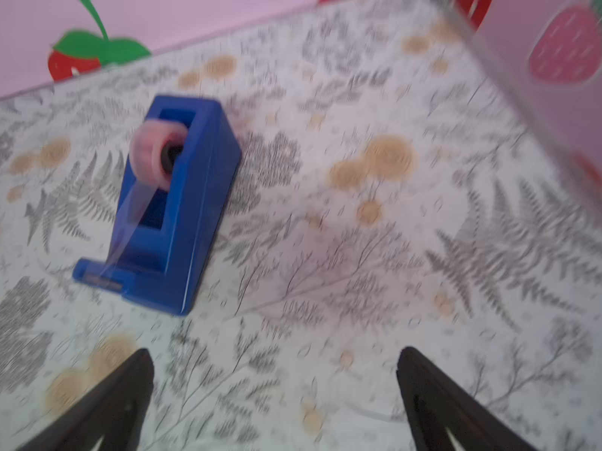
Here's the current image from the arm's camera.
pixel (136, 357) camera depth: 8.3 cm
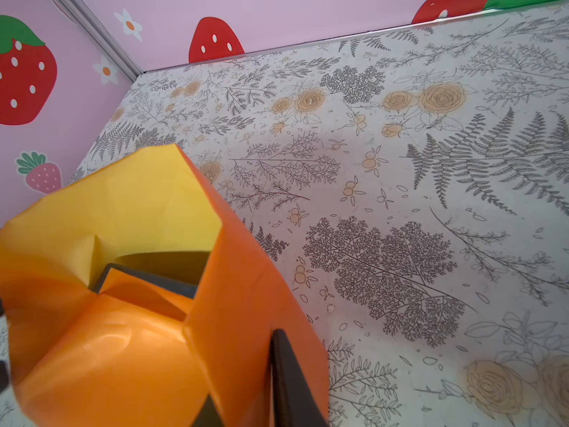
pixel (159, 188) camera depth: 12.1 cm
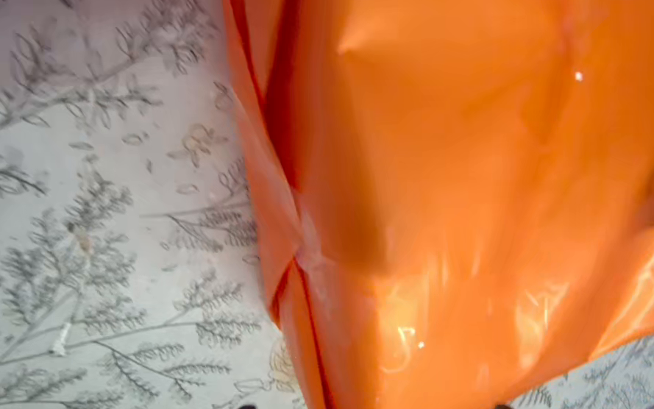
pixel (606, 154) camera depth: 13.7 cm
